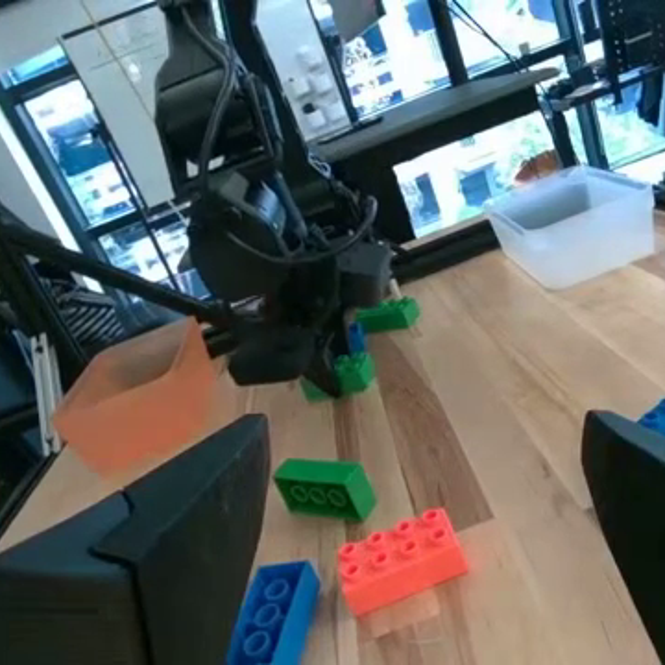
Tell me whether the green block at column 324, row 488 sits left of the fingers.
(A) No
(B) Yes
-> B
Distance the end effector must still advance to draw level with the red block at column 403, row 560?
(A) 0.153 m
(B) 0.296 m
(C) 0.571 m
-> A
Determine the axial distance between the fingertips and the green block at column 324, row 488.
(A) 0.230 m
(B) 0.066 m
(C) 0.123 m
-> A
on the wrist cam picture how far up or down is the green block at column 324, row 488 from where the fingers aim
(A) up: 0.172 m
(B) down: 0.172 m
-> B
